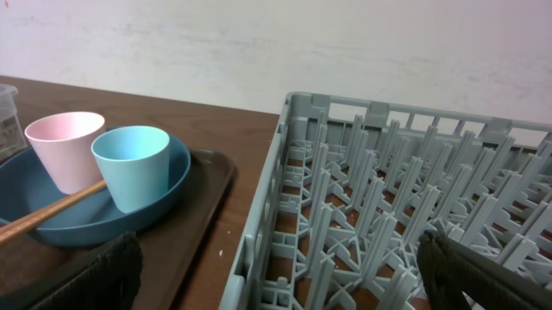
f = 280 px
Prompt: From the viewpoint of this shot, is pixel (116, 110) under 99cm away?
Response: yes

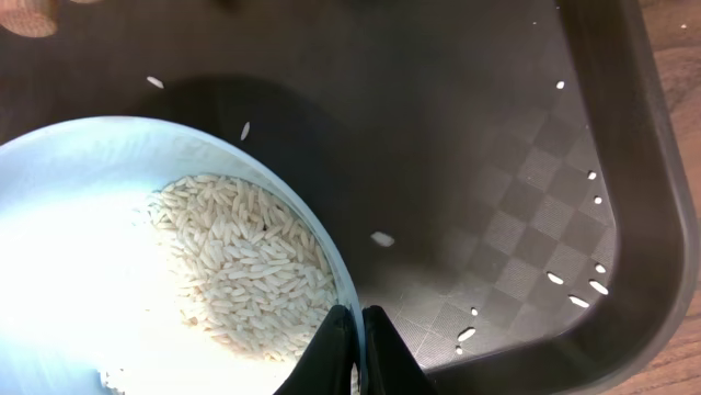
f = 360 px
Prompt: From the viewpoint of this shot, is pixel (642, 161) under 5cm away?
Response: no

